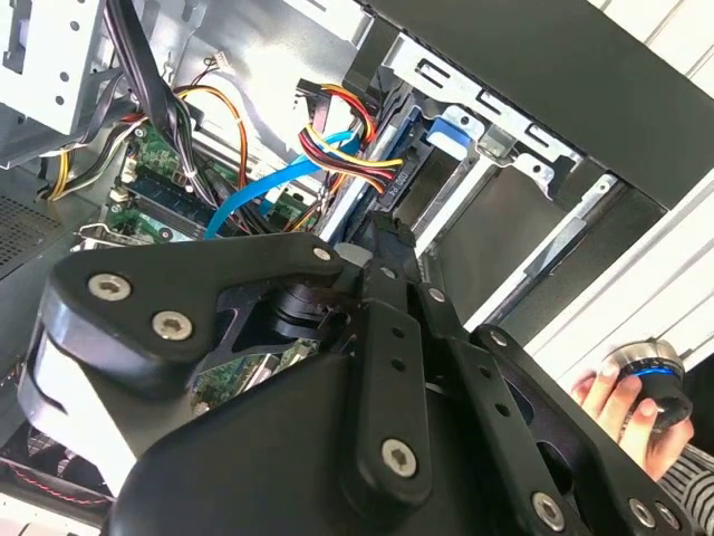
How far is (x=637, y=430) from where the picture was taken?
378 millimetres

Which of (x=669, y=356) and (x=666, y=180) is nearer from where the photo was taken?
(x=666, y=180)

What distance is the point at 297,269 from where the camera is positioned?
102 mm

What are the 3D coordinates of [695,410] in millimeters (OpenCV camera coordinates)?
(519, 220, 666)

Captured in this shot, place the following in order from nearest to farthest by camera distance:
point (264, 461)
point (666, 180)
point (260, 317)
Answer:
point (264, 461) → point (260, 317) → point (666, 180)

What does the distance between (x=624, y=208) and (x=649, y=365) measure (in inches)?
11.97

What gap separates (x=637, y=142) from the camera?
0.154 metres

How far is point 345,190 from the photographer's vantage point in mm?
206

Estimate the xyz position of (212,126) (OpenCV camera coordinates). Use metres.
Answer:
(-0.107, -0.105, 0.332)

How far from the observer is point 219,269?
8.8 cm

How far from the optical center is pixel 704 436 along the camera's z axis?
0.665m

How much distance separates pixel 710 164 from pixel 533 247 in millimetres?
77

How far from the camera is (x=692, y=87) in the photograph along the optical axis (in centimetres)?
14.4

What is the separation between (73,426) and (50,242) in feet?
1.006

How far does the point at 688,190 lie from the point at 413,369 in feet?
0.468

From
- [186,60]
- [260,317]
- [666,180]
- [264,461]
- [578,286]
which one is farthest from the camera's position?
[186,60]

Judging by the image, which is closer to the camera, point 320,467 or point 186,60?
point 320,467

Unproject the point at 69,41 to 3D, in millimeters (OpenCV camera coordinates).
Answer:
(-106, -83, 163)

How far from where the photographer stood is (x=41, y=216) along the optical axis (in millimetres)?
331

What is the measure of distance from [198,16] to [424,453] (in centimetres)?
26.6

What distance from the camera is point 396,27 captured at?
0.146 meters

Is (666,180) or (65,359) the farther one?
(666,180)

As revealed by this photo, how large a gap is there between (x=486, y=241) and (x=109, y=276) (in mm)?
244
